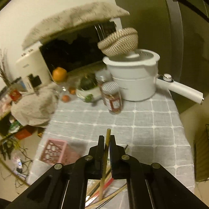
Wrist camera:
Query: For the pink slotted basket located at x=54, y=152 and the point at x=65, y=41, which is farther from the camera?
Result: The point at x=65, y=41 is the more distant one.
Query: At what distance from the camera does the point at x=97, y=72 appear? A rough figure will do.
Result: It's 37 cm away.
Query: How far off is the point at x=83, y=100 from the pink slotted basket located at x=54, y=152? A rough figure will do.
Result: I get 28 cm.
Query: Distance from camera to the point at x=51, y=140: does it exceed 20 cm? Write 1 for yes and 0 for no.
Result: 1
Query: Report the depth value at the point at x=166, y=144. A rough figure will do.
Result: It's 24 cm away.
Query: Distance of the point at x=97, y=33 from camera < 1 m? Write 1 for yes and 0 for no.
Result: 1
